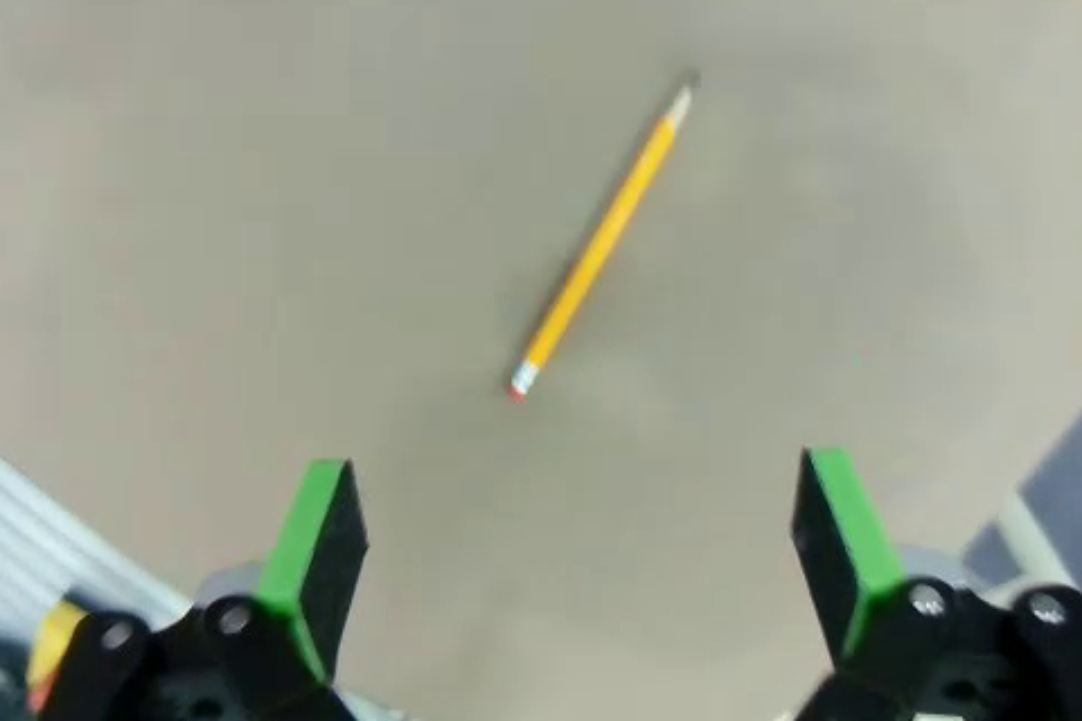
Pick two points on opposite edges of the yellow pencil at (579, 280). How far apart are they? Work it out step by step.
Physical size: about 15.5 cm
Edges: (513, 396), (695, 80)
Apparent size = sqrt((695 - 513)^2 + (396 - 80)^2) = 365 px
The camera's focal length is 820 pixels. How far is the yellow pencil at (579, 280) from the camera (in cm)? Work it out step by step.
Distance = focal length * physical size / apparent size = 820 * 15.5 / 365 = 34.8 cm
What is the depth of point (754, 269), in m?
0.35
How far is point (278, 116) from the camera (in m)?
0.33
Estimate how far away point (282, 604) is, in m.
0.10
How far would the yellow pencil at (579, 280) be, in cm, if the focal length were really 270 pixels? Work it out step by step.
Distance = focal length * physical size / apparent size = 270 * 15.5 / 365 = 11.5 cm
